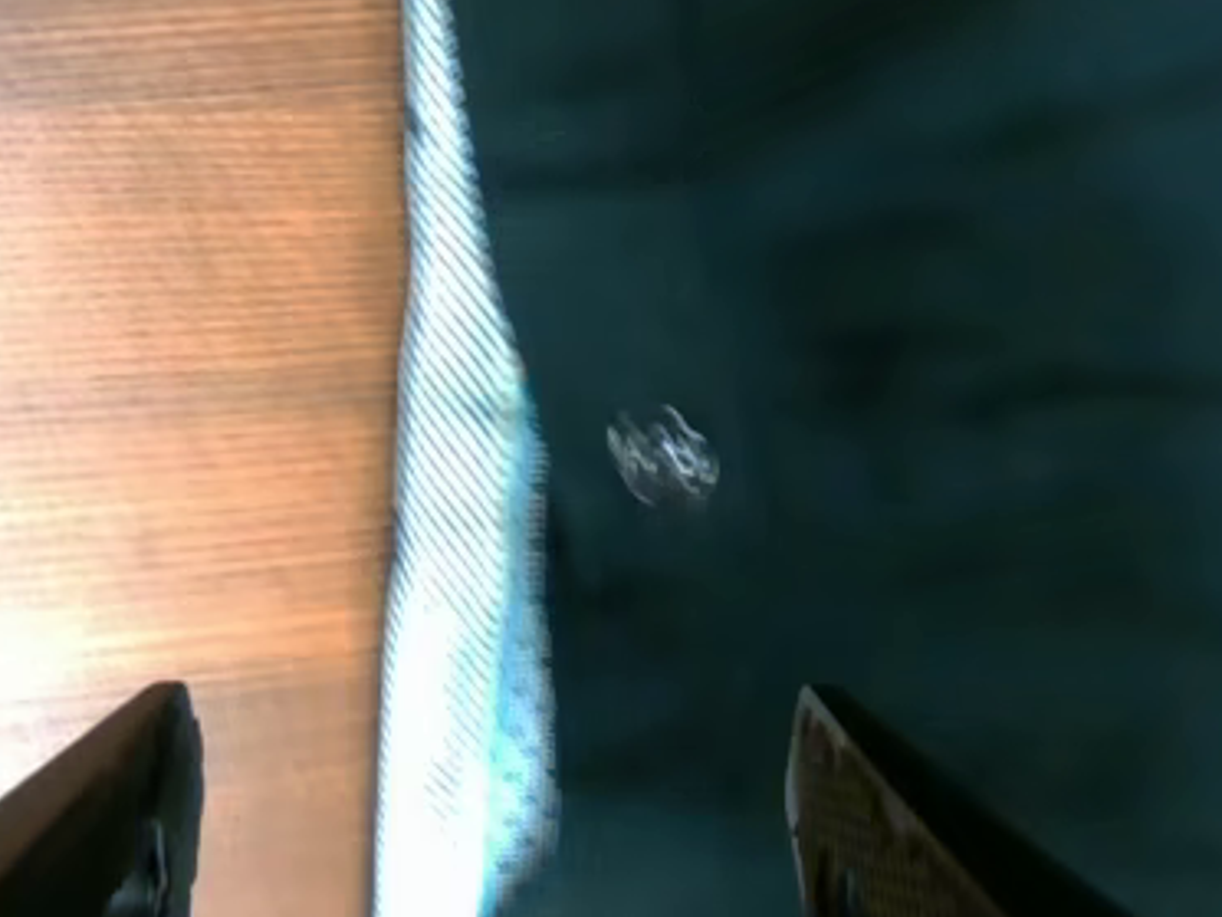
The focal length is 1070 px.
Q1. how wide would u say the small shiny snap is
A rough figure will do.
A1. 0.02 m.

